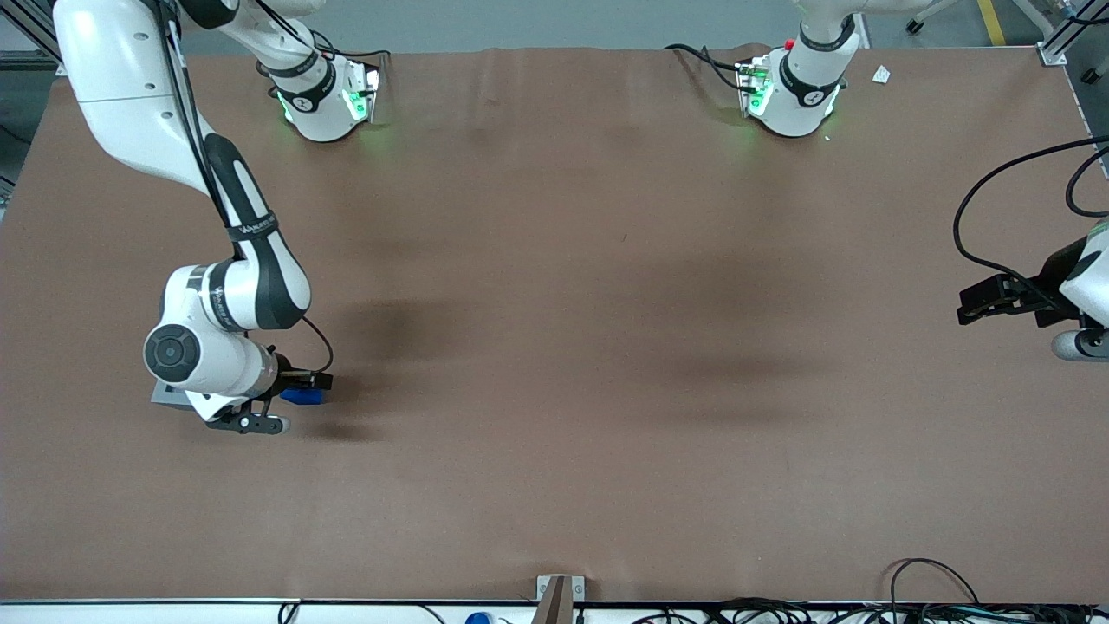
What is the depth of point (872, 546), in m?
0.98
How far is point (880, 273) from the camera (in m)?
1.16
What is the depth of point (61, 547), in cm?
99.7
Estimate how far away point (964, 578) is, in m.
0.95
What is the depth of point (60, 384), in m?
1.10
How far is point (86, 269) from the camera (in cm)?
119.1
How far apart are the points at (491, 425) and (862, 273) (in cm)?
80.1
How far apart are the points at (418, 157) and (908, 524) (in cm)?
119.5
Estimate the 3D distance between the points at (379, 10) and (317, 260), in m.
1.80
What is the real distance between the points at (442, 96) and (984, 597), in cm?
143.4
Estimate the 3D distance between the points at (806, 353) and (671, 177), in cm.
46.1
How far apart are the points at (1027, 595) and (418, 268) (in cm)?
122.5
